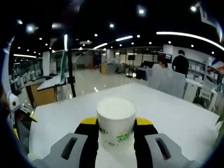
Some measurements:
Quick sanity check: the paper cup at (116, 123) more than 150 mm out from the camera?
no

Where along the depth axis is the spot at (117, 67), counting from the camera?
533.0 cm or so.

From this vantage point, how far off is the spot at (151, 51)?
Maybe 444.7 cm.

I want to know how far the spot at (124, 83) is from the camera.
It's about 365.2 cm away.

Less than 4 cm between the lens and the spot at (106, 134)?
no

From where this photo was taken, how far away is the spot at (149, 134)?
About 6.0 cm.

